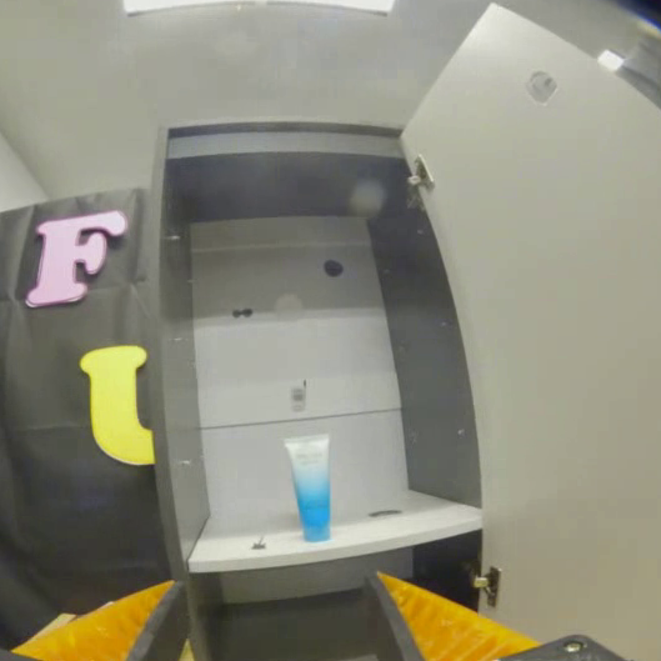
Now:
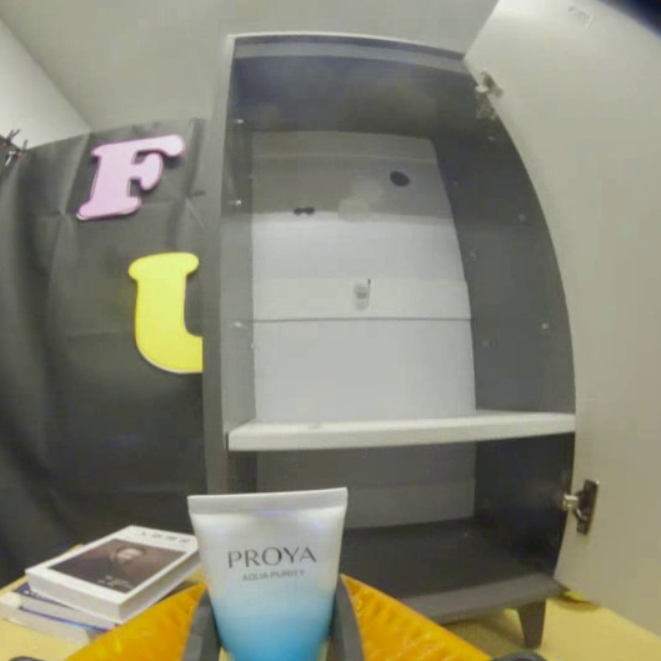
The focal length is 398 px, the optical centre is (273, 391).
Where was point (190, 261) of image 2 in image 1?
[138, 355]
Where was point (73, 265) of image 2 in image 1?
[26, 355]
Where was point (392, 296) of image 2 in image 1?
[327, 395]
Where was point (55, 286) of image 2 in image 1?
[11, 376]
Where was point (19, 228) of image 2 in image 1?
out of view
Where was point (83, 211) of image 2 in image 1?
[31, 298]
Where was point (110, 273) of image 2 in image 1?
[63, 364]
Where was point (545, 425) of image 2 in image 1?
[460, 526]
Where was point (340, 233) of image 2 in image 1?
[276, 334]
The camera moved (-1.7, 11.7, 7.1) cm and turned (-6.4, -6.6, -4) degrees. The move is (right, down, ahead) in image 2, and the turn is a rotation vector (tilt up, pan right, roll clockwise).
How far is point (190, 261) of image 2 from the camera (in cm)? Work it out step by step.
Same point in image 1: (138, 355)
Lens distortion: too large to triangulate
Depth ≈ 91.5 cm
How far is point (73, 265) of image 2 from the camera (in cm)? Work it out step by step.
Same point in image 1: (26, 355)
Lens distortion: too large to triangulate
Depth ≈ 92.7 cm
